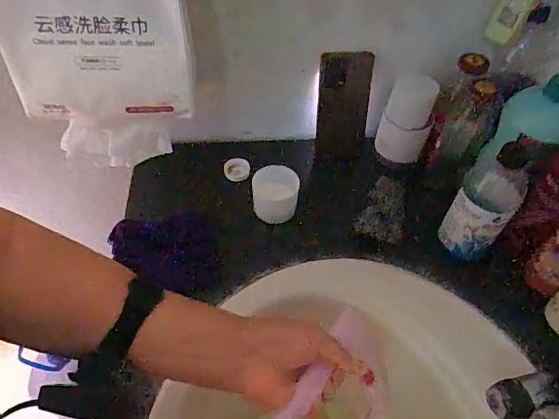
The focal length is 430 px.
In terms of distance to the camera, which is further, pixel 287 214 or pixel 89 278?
pixel 287 214

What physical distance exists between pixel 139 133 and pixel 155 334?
1.136 ft

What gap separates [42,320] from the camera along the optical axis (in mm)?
309

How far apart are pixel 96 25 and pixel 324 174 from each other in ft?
1.336

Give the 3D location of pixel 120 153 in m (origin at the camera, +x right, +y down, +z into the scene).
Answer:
(-0.213, -0.075, 0.573)

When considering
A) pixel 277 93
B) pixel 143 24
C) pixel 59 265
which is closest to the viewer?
pixel 59 265

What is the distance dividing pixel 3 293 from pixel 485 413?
48.6 centimetres

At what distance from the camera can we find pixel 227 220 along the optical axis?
614 mm

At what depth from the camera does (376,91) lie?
661mm

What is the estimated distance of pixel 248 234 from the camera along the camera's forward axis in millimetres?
614

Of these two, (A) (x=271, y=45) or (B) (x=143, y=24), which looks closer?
(B) (x=143, y=24)

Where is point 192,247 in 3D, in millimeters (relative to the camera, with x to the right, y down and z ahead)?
(-123, 54, 605)

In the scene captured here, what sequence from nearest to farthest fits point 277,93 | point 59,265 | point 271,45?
point 59,265 < point 271,45 < point 277,93

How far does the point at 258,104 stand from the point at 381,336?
400 mm

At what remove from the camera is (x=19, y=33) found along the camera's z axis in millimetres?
463

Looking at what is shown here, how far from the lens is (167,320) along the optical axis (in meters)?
0.335

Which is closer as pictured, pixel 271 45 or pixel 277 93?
pixel 271 45

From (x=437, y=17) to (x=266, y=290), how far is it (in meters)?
0.431

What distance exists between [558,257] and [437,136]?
22.6 cm

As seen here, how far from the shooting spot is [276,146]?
2.391ft

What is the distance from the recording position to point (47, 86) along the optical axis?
0.506 m

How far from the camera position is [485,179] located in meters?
0.528

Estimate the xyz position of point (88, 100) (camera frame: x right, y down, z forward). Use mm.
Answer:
(-233, -133, 520)
